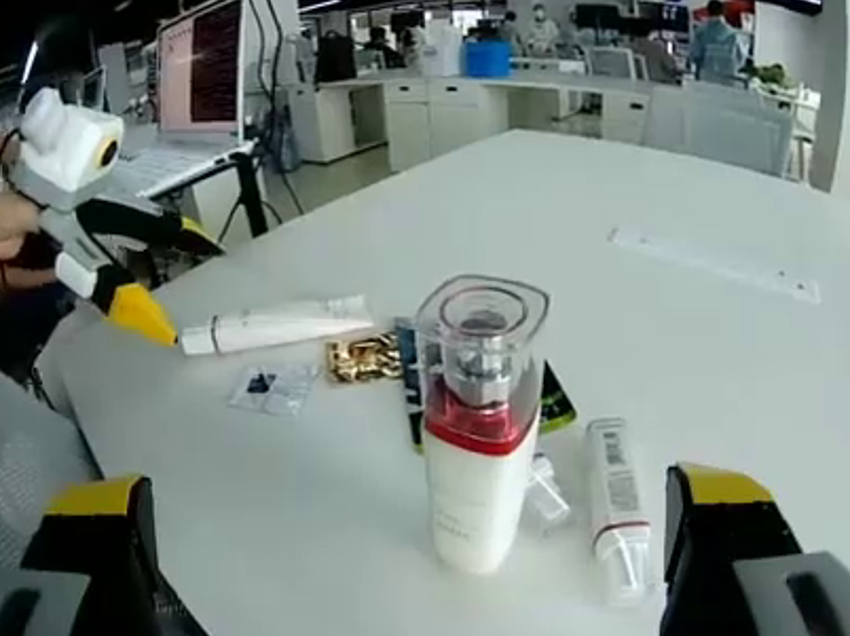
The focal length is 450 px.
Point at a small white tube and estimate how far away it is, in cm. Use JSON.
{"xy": [614, 484], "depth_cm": 20.9}
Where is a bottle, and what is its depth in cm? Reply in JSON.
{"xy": [478, 324], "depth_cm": 13.5}
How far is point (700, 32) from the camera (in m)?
2.80
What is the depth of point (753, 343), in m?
0.32
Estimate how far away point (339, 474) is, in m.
0.27
